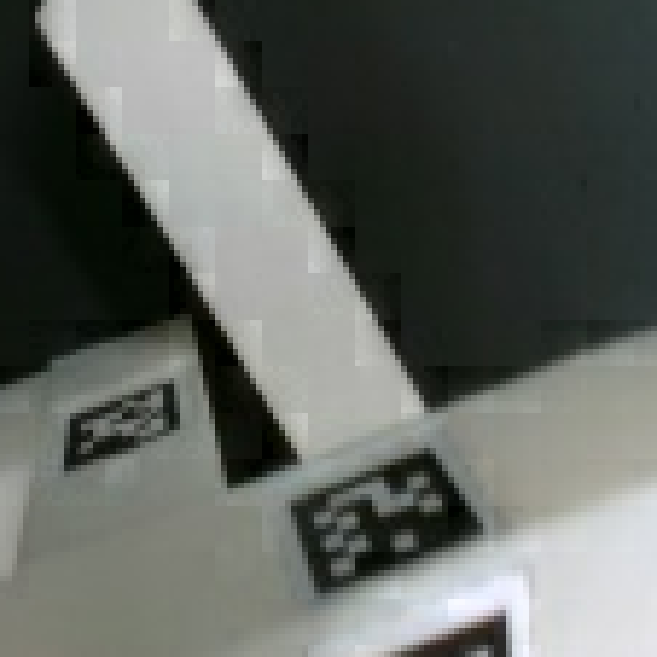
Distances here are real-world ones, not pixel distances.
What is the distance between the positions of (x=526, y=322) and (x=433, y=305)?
0.02 m

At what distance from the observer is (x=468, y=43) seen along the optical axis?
0.20 meters

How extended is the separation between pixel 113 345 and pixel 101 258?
0.41 inches

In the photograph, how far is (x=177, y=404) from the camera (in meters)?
0.16

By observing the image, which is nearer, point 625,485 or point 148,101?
point 625,485

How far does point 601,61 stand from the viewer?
204 mm

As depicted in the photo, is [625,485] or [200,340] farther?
[200,340]

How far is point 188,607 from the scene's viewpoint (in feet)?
0.34

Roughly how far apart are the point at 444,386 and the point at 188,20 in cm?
7.9

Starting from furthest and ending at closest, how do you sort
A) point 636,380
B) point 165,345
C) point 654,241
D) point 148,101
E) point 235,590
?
point 654,241 > point 165,345 > point 148,101 > point 636,380 > point 235,590

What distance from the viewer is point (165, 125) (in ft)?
0.51

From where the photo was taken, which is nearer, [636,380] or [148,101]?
[636,380]

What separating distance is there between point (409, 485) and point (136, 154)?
63 mm

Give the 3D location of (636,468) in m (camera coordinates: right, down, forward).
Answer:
(0.035, 0.009, 0.111)

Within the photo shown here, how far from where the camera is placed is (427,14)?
195 millimetres

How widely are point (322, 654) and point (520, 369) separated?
117 millimetres

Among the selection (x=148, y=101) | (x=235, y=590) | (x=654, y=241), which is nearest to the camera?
(x=235, y=590)

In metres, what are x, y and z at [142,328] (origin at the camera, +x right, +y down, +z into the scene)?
(-0.039, 0.000, 0.189)

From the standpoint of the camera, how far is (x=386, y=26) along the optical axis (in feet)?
0.63

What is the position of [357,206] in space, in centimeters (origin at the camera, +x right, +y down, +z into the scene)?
(0.6, -1.4, 19.6)

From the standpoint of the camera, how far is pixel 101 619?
0.11 meters

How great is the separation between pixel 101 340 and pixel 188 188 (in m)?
0.04

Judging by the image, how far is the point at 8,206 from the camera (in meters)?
0.18
